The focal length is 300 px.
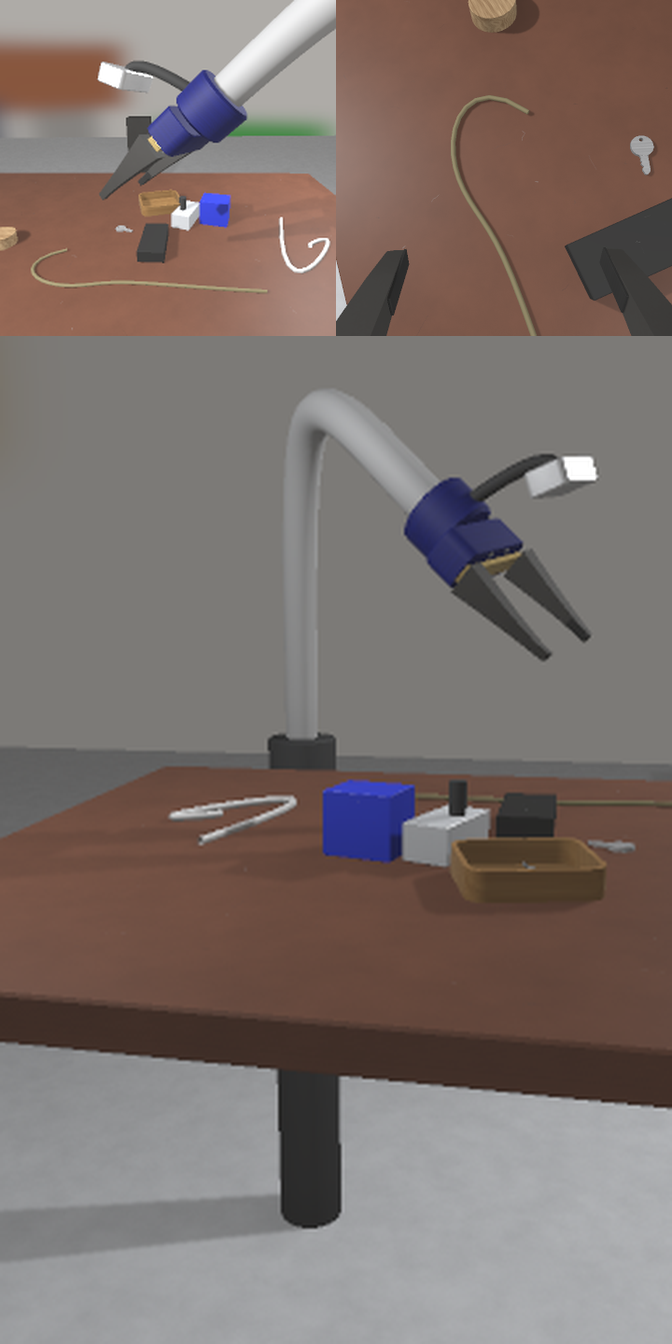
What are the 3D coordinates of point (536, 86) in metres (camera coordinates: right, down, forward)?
(0.034, -0.089, 0.332)

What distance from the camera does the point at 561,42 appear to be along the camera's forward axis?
1.136ft

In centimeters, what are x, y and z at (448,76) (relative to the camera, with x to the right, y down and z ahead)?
(-6.4, -10.5, 34.6)

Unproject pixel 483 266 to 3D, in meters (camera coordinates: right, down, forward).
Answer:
(-0.020, 0.090, 0.278)

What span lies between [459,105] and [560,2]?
0.176 meters

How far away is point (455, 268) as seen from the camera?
28.0cm

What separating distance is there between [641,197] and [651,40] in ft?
0.582

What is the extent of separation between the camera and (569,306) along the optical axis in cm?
26.2

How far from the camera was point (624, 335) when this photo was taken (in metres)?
0.252

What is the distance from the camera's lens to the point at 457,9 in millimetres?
375

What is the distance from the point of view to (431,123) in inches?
12.93

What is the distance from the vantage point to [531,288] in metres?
0.269

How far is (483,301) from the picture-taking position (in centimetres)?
26.9

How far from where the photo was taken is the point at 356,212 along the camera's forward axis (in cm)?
30.5
